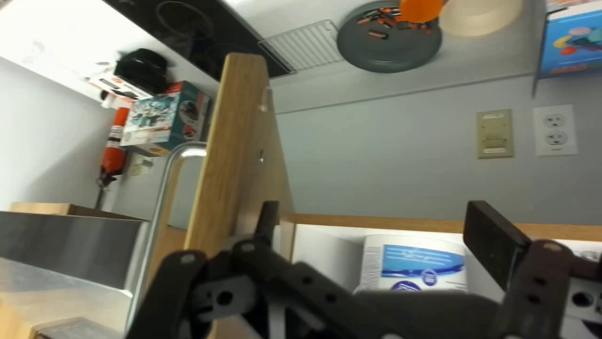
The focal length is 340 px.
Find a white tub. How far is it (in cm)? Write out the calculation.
Pixel: (414, 263)
Endpoints: (361, 262), (465, 263)
Size in pixels = sqrt((465 - 361)^2 + (263 - 262)^2) = 104 px
Real size ≈ 13.4 cm
Distance = focal length * real size / size in pixels = 340 * 13.4 / 104 = 43.8 cm
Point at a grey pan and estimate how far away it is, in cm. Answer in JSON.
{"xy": [390, 52], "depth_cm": 89.7}
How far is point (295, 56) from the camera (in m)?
1.010
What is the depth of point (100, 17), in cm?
97.9
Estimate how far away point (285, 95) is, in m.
1.184
